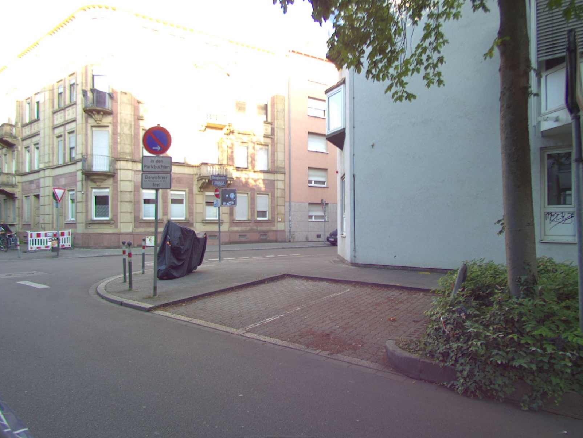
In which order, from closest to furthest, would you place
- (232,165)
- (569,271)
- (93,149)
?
(569,271) → (93,149) → (232,165)

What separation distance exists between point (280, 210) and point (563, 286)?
23106mm

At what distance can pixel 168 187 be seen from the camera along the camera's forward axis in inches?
281

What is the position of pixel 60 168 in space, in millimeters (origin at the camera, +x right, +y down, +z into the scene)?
(-14901, -3130, 22935)

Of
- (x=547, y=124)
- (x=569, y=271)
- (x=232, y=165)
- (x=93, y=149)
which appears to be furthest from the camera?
(x=232, y=165)

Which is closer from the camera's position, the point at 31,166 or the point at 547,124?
the point at 547,124

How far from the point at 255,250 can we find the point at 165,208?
625 cm

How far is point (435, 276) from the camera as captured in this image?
30.7 ft

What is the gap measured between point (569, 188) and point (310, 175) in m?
18.1

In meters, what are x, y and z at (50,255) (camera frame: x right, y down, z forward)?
(-12.41, 1.81, 18.31)

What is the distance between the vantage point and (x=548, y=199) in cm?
849

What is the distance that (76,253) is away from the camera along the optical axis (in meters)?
19.4

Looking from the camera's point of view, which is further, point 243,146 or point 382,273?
point 243,146

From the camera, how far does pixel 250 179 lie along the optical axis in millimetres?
25838

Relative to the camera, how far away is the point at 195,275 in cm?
1023

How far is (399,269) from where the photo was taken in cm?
1038

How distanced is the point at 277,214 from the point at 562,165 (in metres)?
18.0

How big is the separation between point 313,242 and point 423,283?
2036cm

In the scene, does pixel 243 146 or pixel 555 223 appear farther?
pixel 243 146

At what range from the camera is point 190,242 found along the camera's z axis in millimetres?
10106

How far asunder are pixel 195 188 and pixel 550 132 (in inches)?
765

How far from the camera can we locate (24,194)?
86.2ft

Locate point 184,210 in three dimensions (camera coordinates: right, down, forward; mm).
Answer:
(-6972, -518, 23369)
